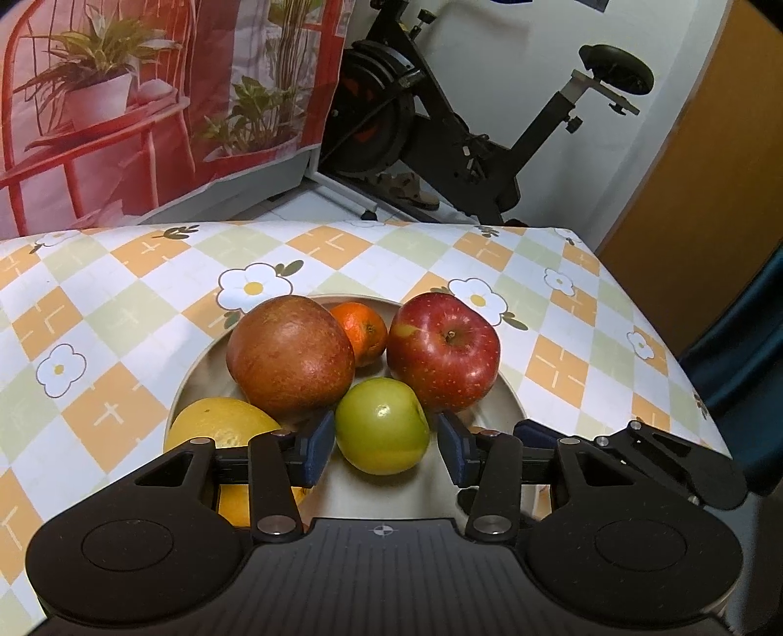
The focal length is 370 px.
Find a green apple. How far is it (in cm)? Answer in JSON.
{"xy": [382, 426], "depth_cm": 15.6}
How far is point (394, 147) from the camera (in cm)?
107.6
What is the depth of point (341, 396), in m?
0.173
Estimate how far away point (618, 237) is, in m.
0.613
